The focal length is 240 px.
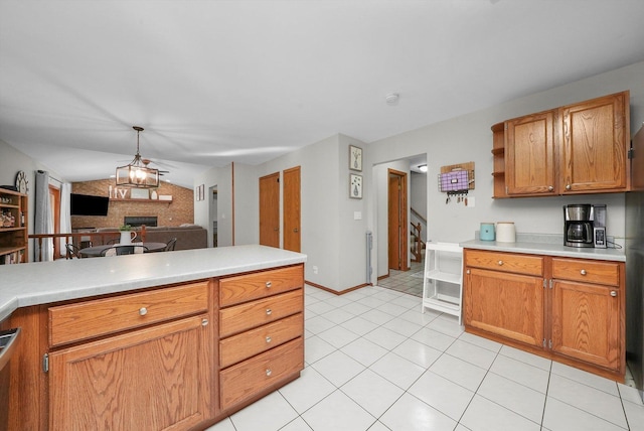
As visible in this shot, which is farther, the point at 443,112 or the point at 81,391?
the point at 443,112

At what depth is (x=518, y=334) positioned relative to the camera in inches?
79.8

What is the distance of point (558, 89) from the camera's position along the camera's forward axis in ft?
7.45

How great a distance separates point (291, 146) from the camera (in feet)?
14.0

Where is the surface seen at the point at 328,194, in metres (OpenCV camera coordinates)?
(0.10, -0.32, 3.69)

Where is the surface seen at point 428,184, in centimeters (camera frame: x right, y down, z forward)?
(147, -42, 325)

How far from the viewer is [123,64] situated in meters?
1.97

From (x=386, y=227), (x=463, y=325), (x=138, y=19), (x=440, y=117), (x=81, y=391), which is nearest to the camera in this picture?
(x=81, y=391)

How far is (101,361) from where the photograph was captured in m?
1.00

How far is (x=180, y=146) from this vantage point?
4312 mm

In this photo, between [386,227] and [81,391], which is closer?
[81,391]

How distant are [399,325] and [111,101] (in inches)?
157

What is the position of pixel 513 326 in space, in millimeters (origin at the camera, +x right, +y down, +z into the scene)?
(1674, 971, 2057)

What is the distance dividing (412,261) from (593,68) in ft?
15.5

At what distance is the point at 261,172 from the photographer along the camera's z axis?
559 cm

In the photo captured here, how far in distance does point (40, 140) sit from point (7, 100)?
182 cm

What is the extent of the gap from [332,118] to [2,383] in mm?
3158

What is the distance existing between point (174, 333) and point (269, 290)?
0.53 m

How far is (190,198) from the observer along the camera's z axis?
10898 mm

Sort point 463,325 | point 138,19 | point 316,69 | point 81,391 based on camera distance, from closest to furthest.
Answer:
1. point 81,391
2. point 138,19
3. point 316,69
4. point 463,325

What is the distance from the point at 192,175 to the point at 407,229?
7.48 metres

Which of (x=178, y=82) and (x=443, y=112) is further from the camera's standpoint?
(x=443, y=112)

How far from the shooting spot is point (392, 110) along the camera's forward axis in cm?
281
